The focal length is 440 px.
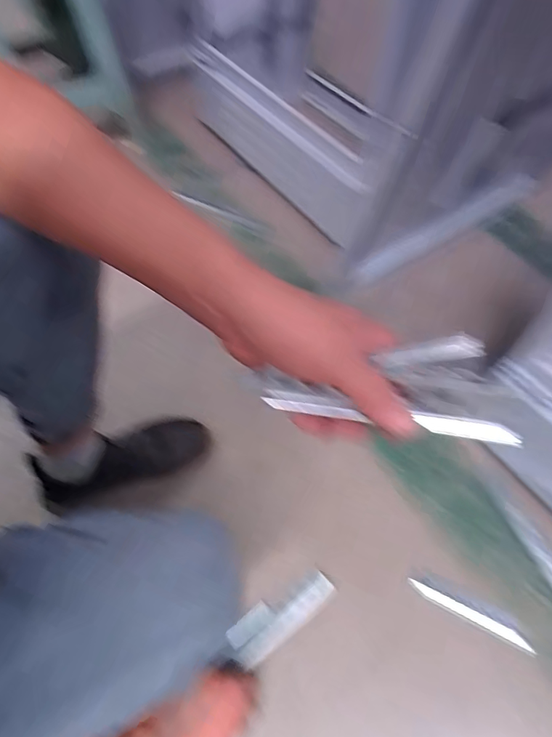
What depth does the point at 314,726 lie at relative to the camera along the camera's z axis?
58.4 cm

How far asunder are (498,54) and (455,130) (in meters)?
0.311

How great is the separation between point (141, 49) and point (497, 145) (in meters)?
0.954

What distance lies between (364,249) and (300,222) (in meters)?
0.201

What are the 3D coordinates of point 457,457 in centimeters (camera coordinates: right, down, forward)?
(32.2, 15.8, 78.1)

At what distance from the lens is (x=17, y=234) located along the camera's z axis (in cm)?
33.5

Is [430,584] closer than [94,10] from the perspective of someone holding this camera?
Yes

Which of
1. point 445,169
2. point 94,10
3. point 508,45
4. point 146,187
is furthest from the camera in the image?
point 94,10

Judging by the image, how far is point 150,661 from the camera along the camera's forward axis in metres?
0.353

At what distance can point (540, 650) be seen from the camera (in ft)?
2.011

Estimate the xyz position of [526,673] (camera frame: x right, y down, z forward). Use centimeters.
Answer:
(34.1, 41.5, 60.1)

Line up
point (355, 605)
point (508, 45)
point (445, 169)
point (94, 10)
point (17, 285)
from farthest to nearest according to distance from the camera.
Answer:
point (94, 10), point (445, 169), point (355, 605), point (508, 45), point (17, 285)

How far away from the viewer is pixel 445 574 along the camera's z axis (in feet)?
2.196

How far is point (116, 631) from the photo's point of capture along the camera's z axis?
0.358m

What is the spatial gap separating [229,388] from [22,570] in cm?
41.8

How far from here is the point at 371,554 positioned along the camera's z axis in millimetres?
684

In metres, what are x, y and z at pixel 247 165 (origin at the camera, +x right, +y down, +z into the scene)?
(-0.075, -0.532, 1.156)

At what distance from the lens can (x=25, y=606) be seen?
1.133 feet

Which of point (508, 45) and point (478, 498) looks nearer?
point (508, 45)

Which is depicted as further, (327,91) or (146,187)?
(327,91)

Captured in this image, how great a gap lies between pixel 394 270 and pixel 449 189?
9.60 inches

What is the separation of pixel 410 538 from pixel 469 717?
0.742 ft

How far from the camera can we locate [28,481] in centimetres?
78.2
